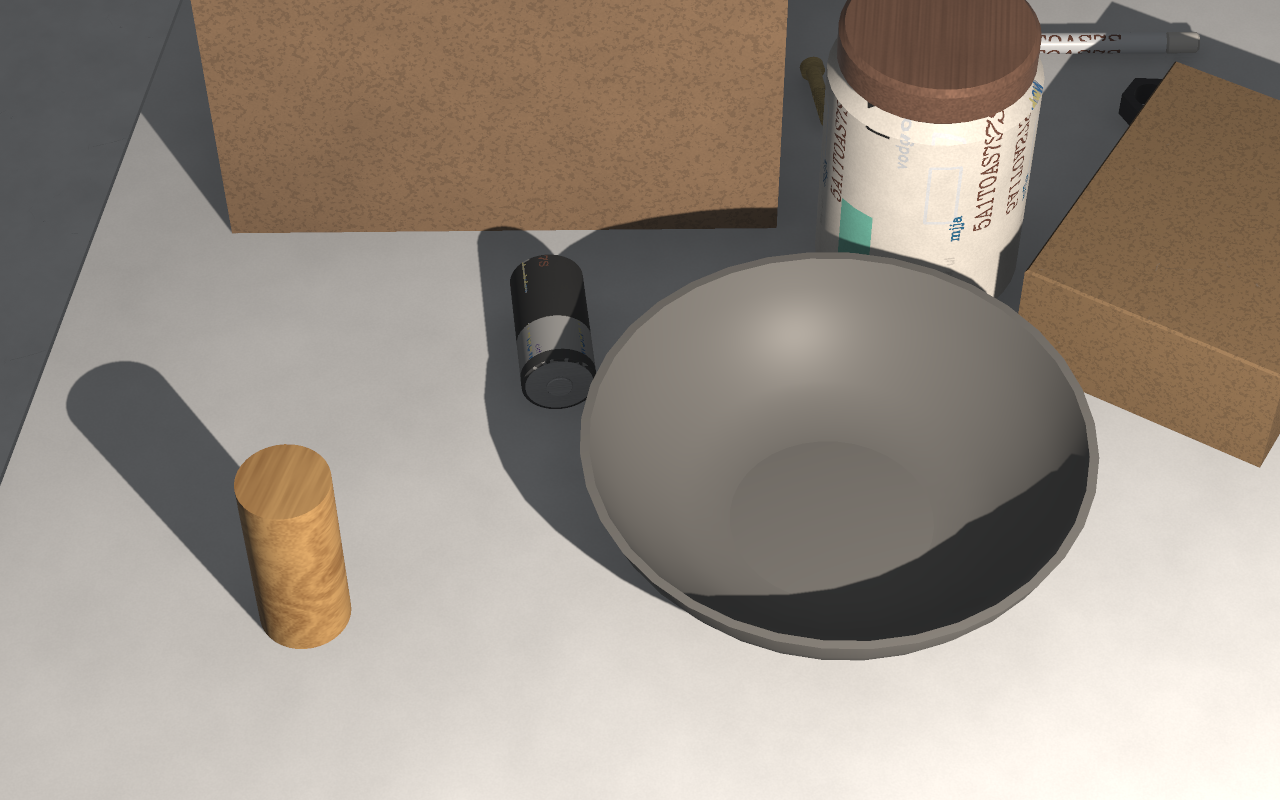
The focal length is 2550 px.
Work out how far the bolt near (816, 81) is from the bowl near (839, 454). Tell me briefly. Looks like 18.3 cm.
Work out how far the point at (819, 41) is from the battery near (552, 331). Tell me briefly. Looks like 20.6 cm.
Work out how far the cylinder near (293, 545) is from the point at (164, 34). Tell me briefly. Looks like 170.0 cm.
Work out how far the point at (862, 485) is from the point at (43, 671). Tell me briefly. Looks like 27.3 cm.
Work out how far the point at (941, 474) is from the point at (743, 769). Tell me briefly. Looks like 13.2 cm.
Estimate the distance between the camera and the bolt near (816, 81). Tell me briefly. The bolt near (816, 81) sits about 97.9 cm away.
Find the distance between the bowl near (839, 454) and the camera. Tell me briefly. Looks like 86.2 cm.
